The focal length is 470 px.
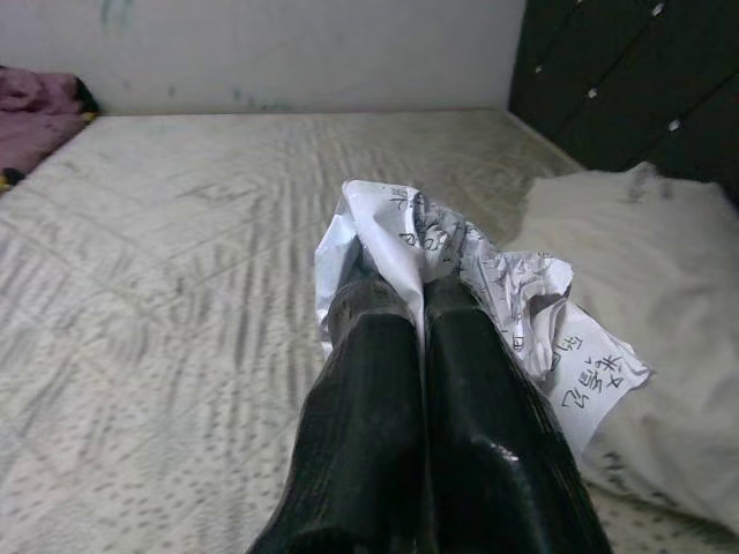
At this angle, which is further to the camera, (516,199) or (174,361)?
(516,199)

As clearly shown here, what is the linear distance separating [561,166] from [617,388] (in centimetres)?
112.3

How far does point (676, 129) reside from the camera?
85.3 centimetres

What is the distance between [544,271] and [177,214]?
86.9 centimetres

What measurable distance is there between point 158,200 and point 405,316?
37.46 inches

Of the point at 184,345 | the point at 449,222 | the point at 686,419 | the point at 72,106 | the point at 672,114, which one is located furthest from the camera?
the point at 72,106

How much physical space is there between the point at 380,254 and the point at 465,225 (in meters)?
0.033

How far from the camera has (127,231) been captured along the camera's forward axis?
82.4 cm

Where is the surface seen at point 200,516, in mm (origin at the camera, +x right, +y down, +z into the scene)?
(-155, 222, 428)

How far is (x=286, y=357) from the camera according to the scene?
23.26 inches

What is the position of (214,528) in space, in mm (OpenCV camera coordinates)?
(-139, 228, 420)

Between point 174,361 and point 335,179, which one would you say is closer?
point 174,361

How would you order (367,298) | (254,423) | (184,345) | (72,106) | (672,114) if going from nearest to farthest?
(367,298) < (254,423) < (184,345) < (672,114) < (72,106)

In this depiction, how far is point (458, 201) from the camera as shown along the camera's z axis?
3.121 ft

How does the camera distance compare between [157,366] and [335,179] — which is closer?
[157,366]

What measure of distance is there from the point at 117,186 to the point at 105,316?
1.408 ft

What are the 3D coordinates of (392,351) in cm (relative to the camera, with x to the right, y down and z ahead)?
(0.3, 1.1, 6.6)

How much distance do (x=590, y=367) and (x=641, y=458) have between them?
384 millimetres

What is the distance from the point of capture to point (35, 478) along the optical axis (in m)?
0.455

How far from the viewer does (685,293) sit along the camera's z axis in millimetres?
473

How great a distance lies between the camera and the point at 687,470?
15.41 inches

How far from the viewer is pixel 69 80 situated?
1200mm

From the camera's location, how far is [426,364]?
2.85 inches
